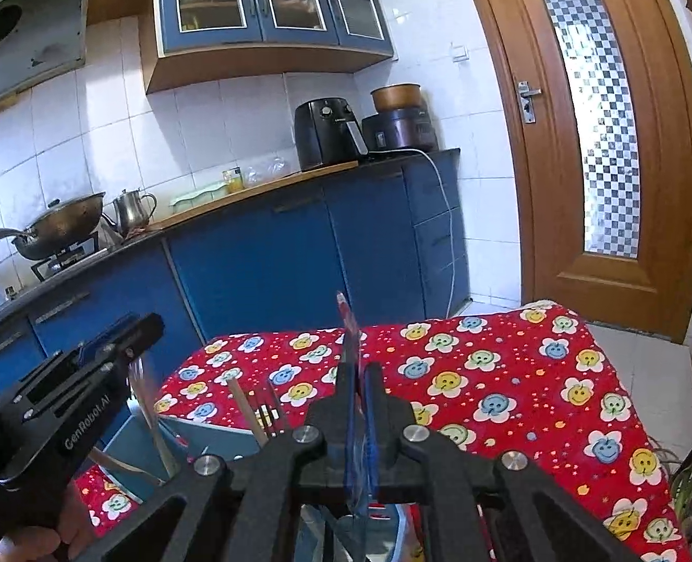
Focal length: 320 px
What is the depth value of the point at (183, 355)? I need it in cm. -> 68.6 centimeters
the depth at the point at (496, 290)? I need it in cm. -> 146.6 centimeters
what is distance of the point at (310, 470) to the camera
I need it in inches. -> 2.7 inches
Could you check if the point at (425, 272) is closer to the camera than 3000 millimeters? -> yes
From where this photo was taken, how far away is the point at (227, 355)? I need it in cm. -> 45.5 centimeters
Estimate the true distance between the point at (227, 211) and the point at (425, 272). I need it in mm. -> 846 millimeters
